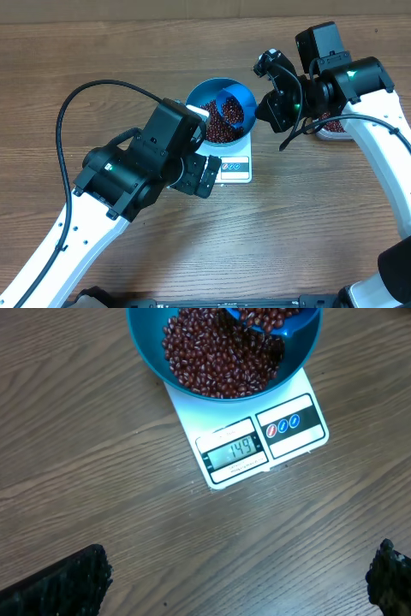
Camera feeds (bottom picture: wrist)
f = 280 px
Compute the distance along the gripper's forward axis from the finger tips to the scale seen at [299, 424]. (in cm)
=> 23.7cm
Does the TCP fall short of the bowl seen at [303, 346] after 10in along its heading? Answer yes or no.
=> no
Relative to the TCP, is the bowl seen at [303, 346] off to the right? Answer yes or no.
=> yes
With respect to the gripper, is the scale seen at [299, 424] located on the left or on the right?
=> right
